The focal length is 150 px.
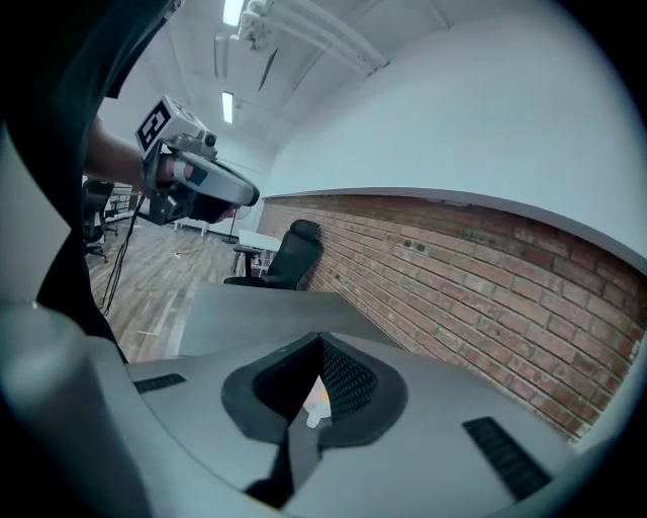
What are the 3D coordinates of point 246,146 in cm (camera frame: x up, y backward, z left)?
(289.0, -311.9, 194.9)

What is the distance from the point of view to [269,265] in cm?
149.0

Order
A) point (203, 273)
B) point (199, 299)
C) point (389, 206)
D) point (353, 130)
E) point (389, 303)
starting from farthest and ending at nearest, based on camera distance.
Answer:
point (203, 273), point (353, 130), point (389, 206), point (389, 303), point (199, 299)

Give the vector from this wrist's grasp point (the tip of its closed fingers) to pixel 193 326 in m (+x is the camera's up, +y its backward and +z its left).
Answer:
(-0.140, -0.239, 0.369)

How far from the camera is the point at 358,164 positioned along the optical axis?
843mm

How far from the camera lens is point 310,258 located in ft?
4.07

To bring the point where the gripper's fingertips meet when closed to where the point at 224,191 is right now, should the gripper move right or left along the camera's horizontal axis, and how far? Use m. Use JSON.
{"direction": "left", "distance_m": 0.099}

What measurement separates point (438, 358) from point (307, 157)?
6.636 ft

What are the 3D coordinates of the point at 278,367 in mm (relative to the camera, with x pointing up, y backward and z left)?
(-60, -73, 25)

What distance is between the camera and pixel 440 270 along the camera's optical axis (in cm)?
53.1

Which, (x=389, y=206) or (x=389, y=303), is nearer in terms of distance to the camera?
(x=389, y=303)

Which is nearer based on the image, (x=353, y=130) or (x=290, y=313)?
(x=290, y=313)

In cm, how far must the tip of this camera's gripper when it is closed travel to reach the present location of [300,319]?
52.9

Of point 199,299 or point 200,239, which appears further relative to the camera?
point 200,239

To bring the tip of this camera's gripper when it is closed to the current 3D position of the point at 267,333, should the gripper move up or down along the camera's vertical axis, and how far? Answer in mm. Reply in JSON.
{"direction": "down", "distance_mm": 187}

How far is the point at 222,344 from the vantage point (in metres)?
0.34

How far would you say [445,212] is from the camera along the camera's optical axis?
1.757ft

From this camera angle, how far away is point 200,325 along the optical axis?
36.4 cm

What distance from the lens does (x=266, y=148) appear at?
3.34 m

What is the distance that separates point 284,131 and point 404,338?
410.0cm

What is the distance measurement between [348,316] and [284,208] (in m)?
1.99

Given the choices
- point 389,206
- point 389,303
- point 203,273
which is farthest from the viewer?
point 203,273

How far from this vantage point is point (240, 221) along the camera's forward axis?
11.877 ft

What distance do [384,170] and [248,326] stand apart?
0.90 metres

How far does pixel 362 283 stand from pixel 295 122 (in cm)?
336.6

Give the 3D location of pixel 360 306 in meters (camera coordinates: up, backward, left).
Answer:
(-0.263, -0.838, -0.214)

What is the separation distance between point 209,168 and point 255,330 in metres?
0.47
